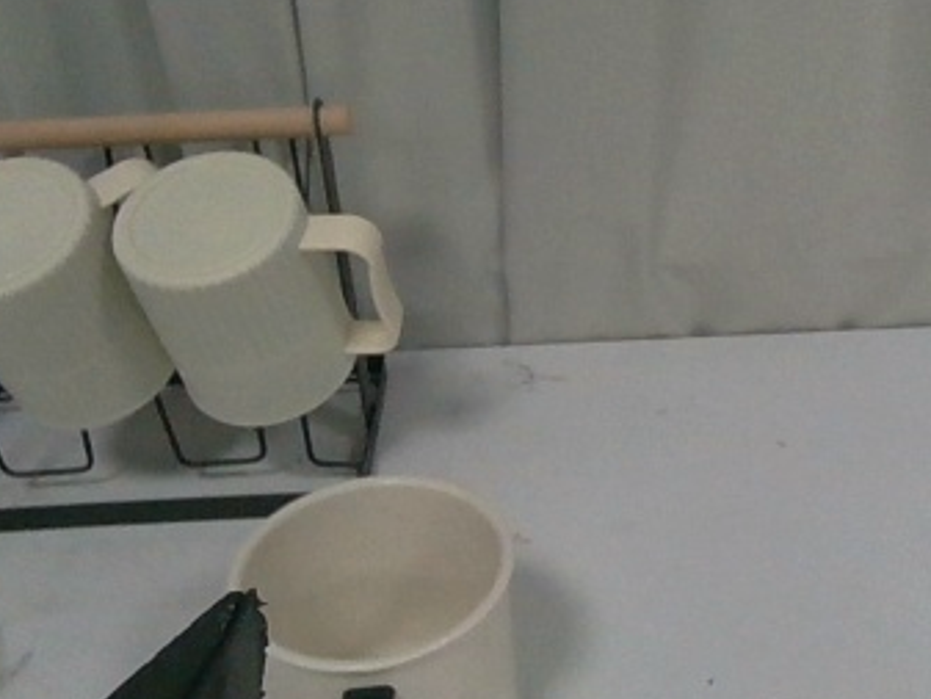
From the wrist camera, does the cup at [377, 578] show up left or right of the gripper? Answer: left
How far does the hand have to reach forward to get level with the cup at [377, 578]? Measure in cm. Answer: 25.2 cm
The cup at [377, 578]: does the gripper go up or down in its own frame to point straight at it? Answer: down
